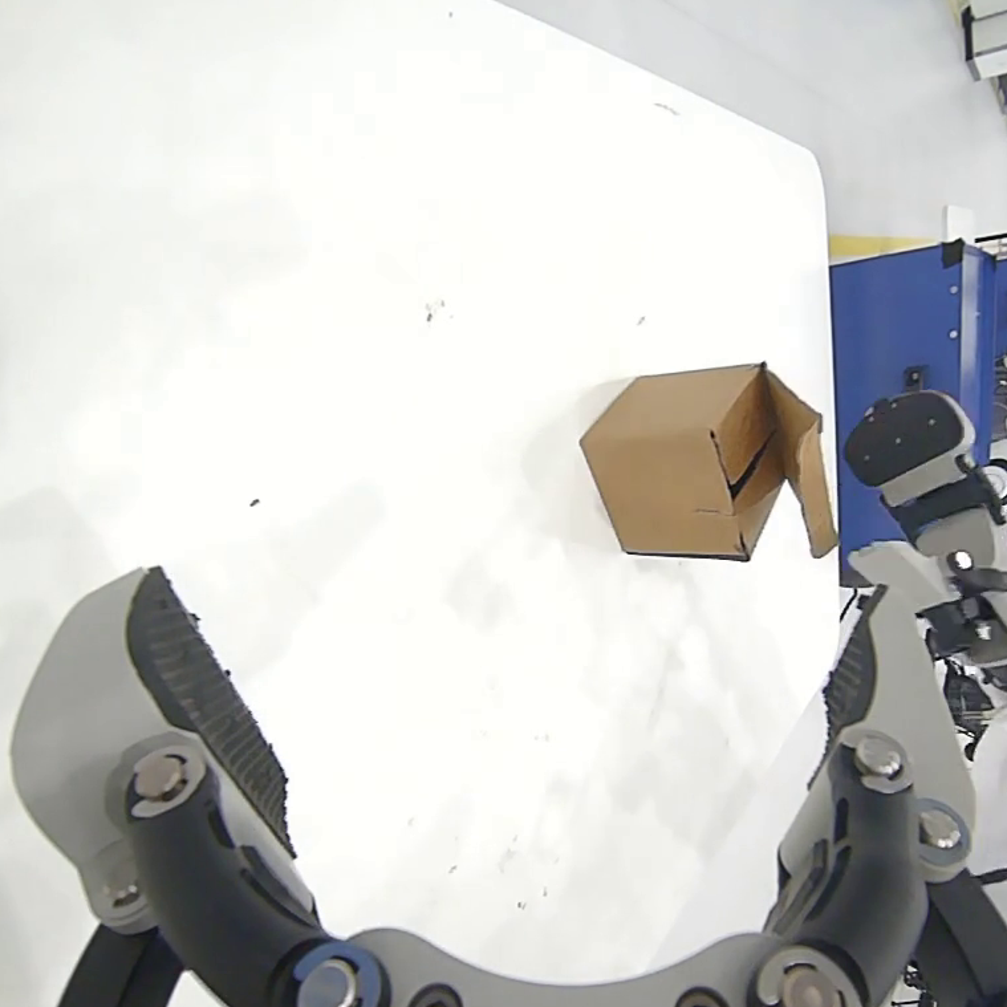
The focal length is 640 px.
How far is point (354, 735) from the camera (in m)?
0.250
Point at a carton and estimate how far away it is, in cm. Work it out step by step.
Pixel: (673, 469)
Opposite edges: (695, 371), (716, 559)
Size in the image = √((716 − 695)² + (559 − 371)²) = 189 px
Real size ≈ 10.6 cm
Depth = focal length × real size ÷ size in the image = 640 × 10.6 ÷ 189 = 35.9 cm
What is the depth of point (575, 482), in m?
0.356
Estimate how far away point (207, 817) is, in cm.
7.1
